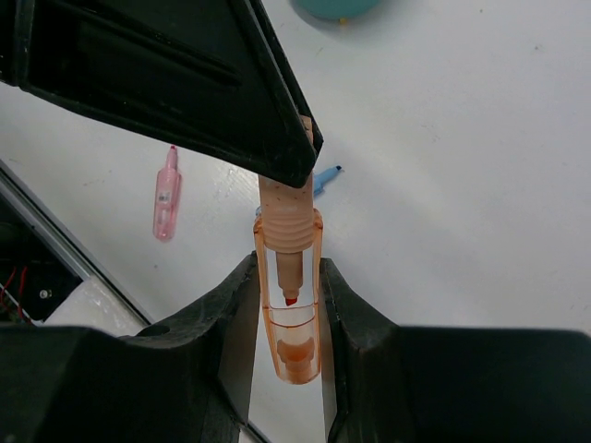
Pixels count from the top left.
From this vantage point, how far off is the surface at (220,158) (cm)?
11.2 cm or so.

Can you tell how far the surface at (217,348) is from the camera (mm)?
73 mm.

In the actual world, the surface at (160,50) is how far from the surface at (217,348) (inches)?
Around 3.1 in, point to point.

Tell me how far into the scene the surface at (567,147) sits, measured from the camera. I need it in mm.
Around 412 mm.

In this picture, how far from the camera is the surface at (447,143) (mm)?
The depth is 425 mm.

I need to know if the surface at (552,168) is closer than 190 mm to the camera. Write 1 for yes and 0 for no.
0

